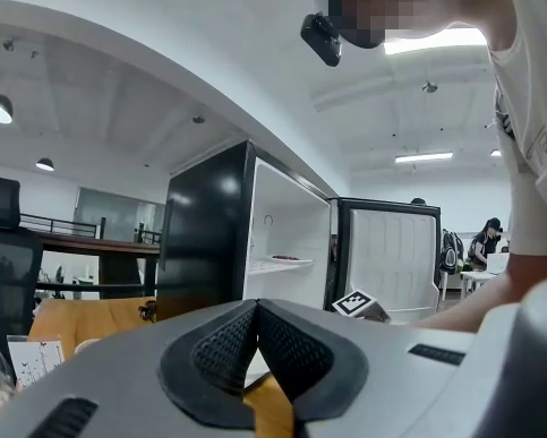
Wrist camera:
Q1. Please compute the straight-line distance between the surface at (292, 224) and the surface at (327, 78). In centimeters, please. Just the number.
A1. 284.0

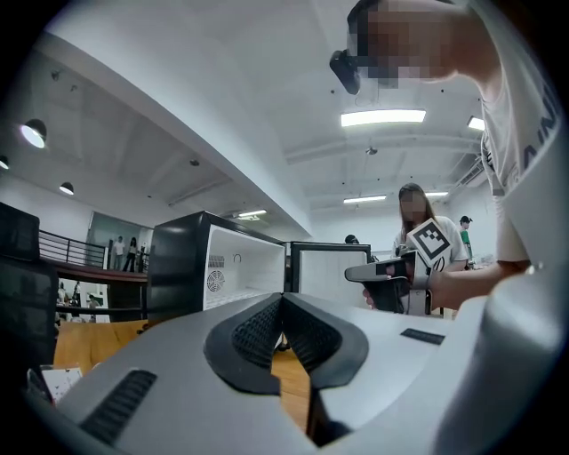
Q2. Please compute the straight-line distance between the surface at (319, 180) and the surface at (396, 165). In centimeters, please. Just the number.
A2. 219.2

